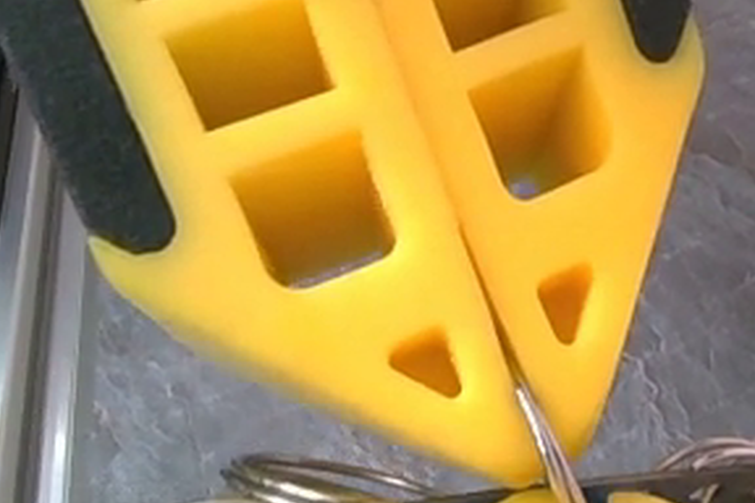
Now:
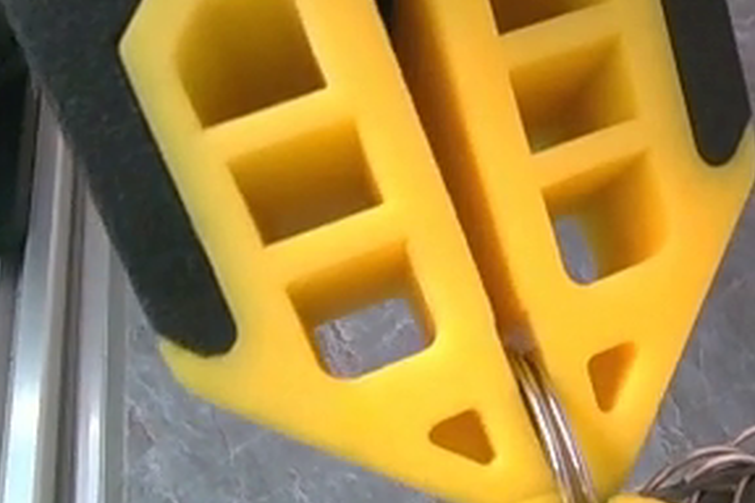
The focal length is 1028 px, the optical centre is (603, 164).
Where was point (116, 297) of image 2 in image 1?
[88, 288]
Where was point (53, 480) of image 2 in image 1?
[12, 489]
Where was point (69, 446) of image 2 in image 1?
[30, 452]
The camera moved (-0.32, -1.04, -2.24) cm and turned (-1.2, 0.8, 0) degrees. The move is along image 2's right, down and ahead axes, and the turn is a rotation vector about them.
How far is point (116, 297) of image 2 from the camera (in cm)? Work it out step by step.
Same point in image 1: (88, 288)
Lens distortion: small
With the camera's turn undone = (88, 288) rotated by (1.2, -0.8, 0) degrees = (71, 267)
Disparity in x = 71 - 116 = -45 px
Pixels from centre = 71 - 603 = -532 px
Depth = (focal length * move right - pixels from centre * move ahead) / disparity = (1028 * (-0.32) - (-532) * (-2.24)) / (-45) = (-328.96 - 1191.68) / (-45) = -1520.64 / (-45) = 33.8 cm
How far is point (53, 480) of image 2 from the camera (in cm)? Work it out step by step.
Same point in image 1: (12, 489)
Lens distortion: small
With the camera's turn undone = (12, 489) rotated by (1.2, -0.8, 0) degrees = (-3, 468)
Disparity in x = -3 - 53 = -56 px
Pixels from centre = -3 - 603 = -606 px
Depth = (focal length * move right - pixels from centre * move ahead) / disparity = (1028 * (-0.32) - (-606) * (-2.24)) / (-56) = (-328.96 - 1357.44) / (-56) = -1686.4 / (-56) = 30.1 cm
